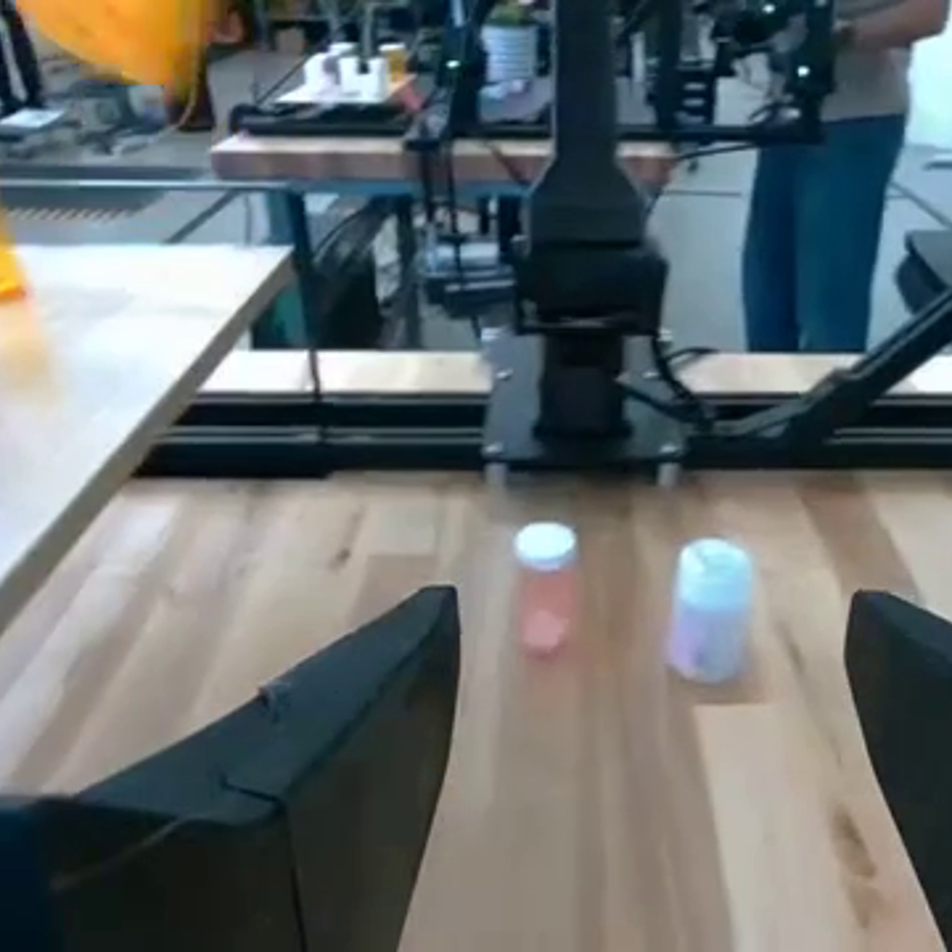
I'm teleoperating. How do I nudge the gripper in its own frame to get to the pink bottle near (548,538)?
Left 1.2 inches, down 3.9 inches and forward 10.1 inches.
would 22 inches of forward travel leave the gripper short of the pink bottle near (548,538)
Nope.
